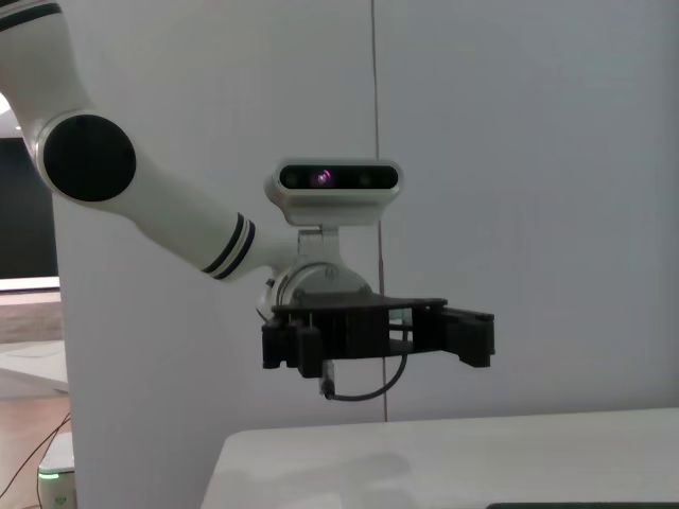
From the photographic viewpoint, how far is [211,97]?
0.691m

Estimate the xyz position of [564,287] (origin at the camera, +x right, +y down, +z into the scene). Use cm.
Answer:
(25.9, 3.8, 76.8)

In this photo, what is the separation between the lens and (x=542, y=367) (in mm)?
775

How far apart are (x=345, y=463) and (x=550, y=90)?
0.467m

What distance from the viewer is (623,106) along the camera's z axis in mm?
752

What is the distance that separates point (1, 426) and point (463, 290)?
7.457 feet

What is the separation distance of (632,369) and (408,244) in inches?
12.72

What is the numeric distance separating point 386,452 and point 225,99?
40.9cm

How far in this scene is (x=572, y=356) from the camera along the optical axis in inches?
30.67

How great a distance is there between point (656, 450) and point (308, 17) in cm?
57.6

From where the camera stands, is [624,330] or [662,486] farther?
[624,330]

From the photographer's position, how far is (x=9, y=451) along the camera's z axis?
218.9 cm

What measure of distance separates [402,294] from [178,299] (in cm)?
25.1

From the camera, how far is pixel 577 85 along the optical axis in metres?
0.740

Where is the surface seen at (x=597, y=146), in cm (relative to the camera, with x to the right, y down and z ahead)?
(29.2, -12.8, 75.4)

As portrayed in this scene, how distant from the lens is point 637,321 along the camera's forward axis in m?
0.788

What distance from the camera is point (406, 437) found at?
0.701 m

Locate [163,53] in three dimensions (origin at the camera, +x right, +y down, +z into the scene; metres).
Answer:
(-0.192, -0.213, 0.679)

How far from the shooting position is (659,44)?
747 millimetres
